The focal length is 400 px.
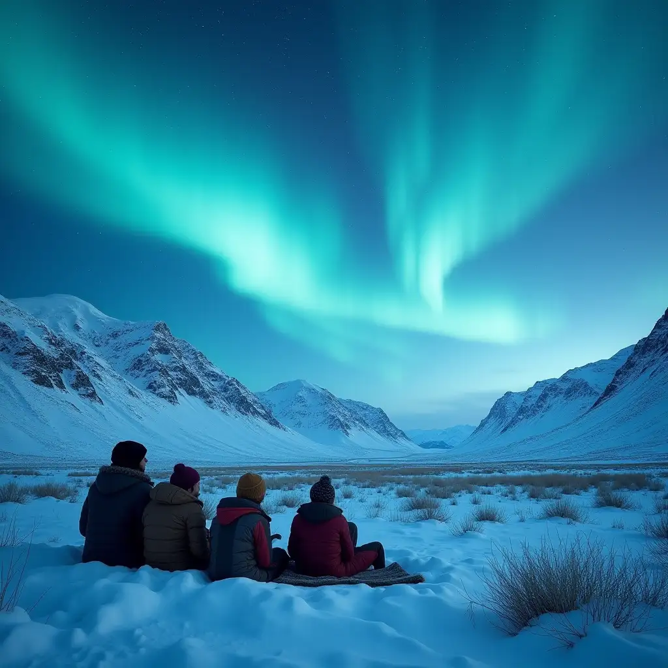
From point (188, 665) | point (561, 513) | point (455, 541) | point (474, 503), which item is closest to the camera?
point (188, 665)

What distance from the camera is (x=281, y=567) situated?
464 centimetres

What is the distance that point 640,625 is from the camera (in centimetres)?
300

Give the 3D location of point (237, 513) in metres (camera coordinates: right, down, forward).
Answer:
(-0.98, 1.83, 4.10)

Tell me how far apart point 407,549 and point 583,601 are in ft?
11.1

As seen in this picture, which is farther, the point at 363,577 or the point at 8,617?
the point at 363,577

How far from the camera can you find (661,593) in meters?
3.46

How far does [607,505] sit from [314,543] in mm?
10184

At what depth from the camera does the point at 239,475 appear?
1077 inches

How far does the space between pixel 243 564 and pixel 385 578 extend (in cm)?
158

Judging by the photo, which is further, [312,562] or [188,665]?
[312,562]

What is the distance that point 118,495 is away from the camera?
167 inches

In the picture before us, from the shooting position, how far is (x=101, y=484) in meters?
4.28

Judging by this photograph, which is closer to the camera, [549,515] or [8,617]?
[8,617]

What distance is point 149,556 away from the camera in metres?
4.33

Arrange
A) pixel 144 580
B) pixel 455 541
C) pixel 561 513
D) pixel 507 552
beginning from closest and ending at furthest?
pixel 144 580
pixel 507 552
pixel 455 541
pixel 561 513

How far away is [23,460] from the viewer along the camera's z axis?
166ft

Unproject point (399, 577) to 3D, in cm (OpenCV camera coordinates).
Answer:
(72, 269, 443)

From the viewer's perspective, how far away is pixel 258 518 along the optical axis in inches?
165

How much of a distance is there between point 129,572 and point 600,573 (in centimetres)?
438

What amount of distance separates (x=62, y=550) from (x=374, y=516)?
23.1ft

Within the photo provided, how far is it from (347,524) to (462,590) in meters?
1.38

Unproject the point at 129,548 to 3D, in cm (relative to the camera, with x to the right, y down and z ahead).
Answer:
(-225, 236, 443)
